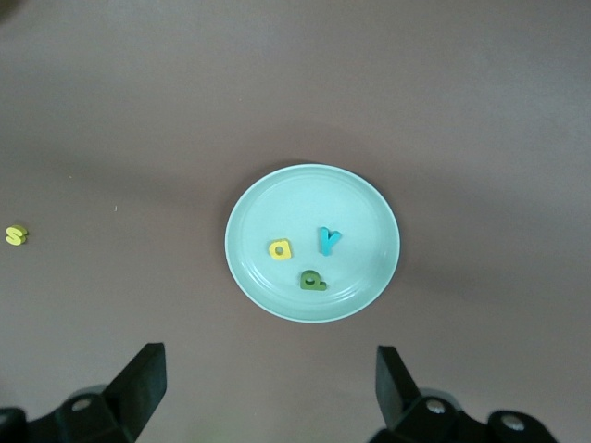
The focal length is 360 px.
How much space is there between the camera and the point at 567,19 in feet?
1.10

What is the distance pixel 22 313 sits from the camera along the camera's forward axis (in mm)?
496

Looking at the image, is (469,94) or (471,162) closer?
(469,94)

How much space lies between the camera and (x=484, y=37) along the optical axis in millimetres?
344

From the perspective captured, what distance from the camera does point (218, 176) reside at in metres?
0.41

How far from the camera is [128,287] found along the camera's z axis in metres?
0.47

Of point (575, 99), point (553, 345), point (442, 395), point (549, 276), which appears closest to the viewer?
point (575, 99)

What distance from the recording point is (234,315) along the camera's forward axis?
0.48 meters

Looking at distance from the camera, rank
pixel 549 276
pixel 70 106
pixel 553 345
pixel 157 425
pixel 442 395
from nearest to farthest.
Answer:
1. pixel 70 106
2. pixel 549 276
3. pixel 553 345
4. pixel 442 395
5. pixel 157 425

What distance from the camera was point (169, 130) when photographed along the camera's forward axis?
0.40 metres

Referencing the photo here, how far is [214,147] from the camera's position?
0.40 metres

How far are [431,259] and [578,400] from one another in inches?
12.19

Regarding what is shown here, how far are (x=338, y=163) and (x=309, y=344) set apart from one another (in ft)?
0.81

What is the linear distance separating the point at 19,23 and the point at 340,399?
0.59 m

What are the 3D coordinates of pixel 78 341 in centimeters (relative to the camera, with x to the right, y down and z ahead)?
(-31.0, 17.1, 50.8)

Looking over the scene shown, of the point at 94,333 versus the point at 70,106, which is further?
the point at 94,333

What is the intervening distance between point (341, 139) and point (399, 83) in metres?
0.08

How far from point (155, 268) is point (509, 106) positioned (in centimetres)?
44.8

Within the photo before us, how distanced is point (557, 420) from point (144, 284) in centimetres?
60.4

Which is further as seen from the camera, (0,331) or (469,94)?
(0,331)

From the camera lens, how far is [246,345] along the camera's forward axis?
49.1 centimetres

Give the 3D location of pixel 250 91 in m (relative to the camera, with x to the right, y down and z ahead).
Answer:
(-0.047, -0.136, 0.375)

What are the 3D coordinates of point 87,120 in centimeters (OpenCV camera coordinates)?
(-23.1, -11.3, 39.6)
